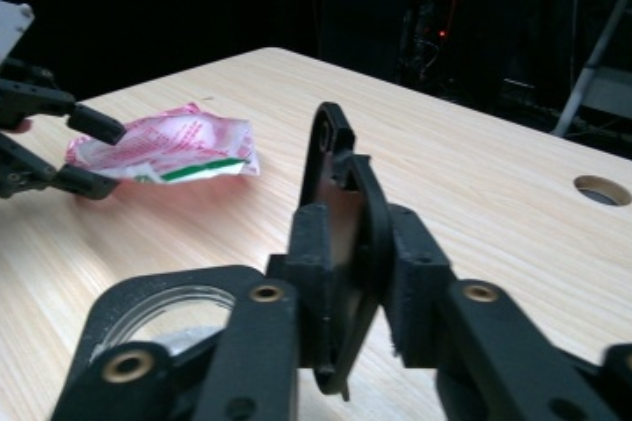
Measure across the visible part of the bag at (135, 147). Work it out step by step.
Physical size ≈ 17.3 cm
Edge pixels: (65, 155), (252, 135)
Size in pixels = √((252 − 65)² + (155 − 135)²) = 188 px
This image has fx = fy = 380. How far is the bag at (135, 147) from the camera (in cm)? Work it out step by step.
Distance from the camera = focal length × physical size ÷ size in pixels = 380 × 17.3 ÷ 188 = 35.0 cm
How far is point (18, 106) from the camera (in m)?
0.27
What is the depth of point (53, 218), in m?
0.32
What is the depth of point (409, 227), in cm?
8.8
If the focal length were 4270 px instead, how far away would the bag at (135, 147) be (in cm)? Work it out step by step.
Distance from the camera = focal length × physical size ÷ size in pixels = 4270 × 17.3 ÷ 188 = 392.9 cm
